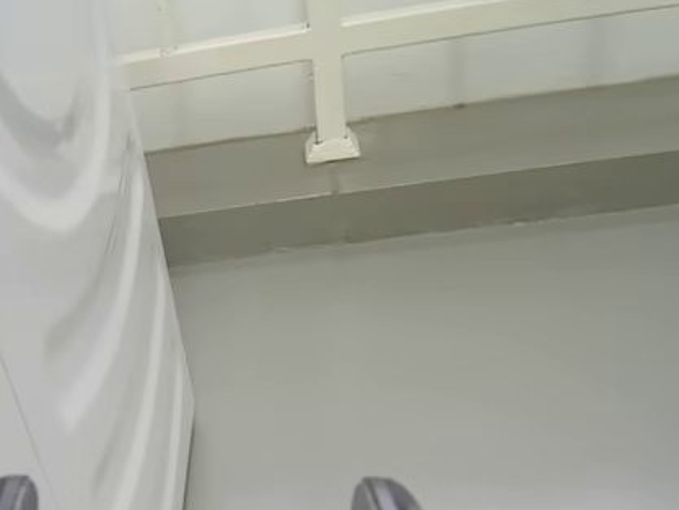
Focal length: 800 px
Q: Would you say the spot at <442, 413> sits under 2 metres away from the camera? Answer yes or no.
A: Yes
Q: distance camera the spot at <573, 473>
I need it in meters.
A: 0.730
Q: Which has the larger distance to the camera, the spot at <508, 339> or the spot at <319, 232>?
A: spot at <319, 232>
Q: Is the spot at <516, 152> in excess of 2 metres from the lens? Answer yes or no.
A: No
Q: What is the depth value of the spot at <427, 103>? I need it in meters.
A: 1.378
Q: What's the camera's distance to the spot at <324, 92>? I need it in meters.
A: 1.214
